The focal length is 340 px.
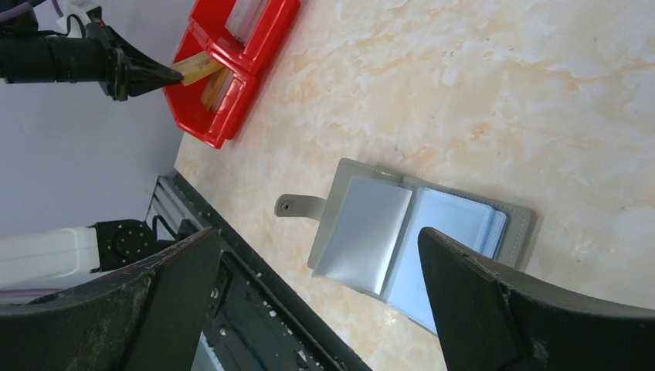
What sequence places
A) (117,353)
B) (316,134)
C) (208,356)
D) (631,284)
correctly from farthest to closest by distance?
(208,356) > (316,134) > (631,284) > (117,353)

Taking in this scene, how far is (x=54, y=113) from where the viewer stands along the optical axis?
592 millimetres

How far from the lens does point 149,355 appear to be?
0.09 meters

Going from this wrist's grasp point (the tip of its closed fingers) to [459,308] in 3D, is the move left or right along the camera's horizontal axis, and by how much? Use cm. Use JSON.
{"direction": "right", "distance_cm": 4.5}

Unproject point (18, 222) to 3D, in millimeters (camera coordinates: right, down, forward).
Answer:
(-572, 64, 611)

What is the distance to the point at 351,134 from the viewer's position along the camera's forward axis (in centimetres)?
33.7

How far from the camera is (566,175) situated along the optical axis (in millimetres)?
201

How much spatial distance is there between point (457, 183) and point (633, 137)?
101 millimetres

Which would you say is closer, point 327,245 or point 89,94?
point 327,245

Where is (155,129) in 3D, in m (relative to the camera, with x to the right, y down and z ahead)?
(-0.364, -0.123, 0.702)

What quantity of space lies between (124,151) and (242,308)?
466mm

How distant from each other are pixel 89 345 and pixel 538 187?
9.22 inches

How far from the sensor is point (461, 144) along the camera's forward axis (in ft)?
0.83

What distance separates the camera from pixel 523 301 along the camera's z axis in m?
0.07

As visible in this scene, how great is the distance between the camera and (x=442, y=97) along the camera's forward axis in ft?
0.89

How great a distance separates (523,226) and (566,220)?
2.3cm

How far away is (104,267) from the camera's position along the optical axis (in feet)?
1.31

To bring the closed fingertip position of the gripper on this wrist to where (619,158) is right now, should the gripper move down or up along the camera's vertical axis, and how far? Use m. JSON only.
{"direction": "up", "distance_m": 0.037}

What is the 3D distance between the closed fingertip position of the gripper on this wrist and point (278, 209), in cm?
13.6

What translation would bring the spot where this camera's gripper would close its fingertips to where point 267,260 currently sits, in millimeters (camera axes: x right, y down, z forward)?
(-68, 66, 252)

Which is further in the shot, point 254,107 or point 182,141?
point 182,141

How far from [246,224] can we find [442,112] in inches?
11.57

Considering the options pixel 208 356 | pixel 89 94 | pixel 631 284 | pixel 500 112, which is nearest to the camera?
pixel 631 284

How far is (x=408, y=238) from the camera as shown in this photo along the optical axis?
25.5 centimetres

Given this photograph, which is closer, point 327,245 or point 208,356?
point 327,245

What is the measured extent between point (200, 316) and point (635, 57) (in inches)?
10.25

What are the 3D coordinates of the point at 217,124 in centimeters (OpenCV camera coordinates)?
(-15.8, -9.1, 47.6)
